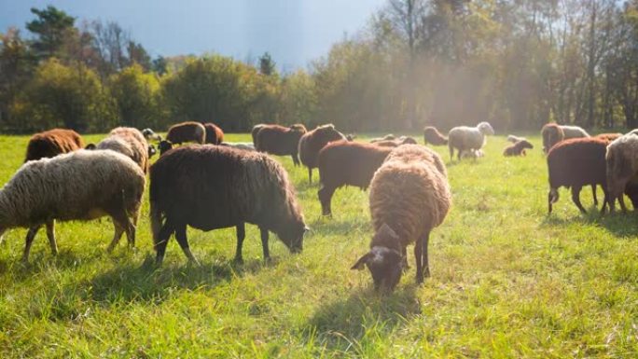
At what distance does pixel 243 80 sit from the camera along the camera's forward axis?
1932 inches

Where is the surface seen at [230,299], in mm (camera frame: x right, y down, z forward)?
(-908, 1239, 4195)

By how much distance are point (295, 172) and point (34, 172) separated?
9.54 m

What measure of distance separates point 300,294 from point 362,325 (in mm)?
1085

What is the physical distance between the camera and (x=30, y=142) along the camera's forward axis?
10.6 meters

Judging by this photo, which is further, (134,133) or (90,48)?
(90,48)

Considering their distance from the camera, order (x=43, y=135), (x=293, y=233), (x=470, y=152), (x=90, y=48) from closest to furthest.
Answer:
1. (x=293, y=233)
2. (x=43, y=135)
3. (x=470, y=152)
4. (x=90, y=48)

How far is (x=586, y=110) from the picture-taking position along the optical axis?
1617 inches

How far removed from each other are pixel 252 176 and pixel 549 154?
20.9 feet

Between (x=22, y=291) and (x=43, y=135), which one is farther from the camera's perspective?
(x=43, y=135)

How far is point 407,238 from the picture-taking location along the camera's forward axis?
4.49 metres

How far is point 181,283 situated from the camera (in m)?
4.66

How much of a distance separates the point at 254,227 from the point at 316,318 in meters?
4.01

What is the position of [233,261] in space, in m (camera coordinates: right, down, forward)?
(-1.17, 1.13, 5.59)

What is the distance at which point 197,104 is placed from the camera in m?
47.8

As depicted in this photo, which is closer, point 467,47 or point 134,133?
point 134,133

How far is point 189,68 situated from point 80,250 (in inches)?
1805

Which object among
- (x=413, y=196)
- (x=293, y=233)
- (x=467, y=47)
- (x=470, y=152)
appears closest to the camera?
(x=413, y=196)

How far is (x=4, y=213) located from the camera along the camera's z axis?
5184mm

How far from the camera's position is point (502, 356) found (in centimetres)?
320

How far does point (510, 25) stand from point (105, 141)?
134ft

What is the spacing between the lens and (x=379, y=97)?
45.1 m

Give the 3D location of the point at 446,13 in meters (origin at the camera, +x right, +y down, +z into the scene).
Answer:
(12.77, -16.65, 40.88)
